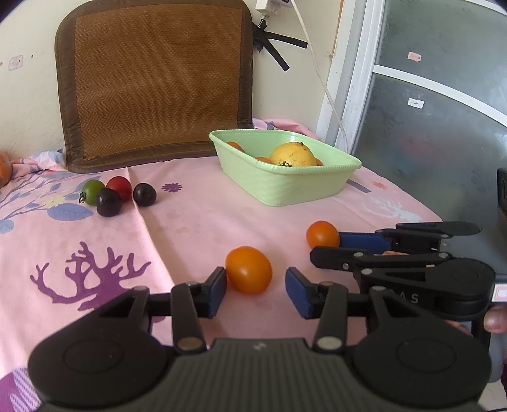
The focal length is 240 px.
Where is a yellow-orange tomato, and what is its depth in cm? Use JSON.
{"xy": [249, 271], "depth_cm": 15.0}
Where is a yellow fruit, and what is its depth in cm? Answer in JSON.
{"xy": [293, 153], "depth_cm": 27.5}
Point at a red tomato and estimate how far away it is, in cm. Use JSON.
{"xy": [118, 183], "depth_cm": 21.6}
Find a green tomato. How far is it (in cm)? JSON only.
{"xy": [92, 188], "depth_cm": 20.3}
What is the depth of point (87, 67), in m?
0.259
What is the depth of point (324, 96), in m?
0.599
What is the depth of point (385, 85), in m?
0.453
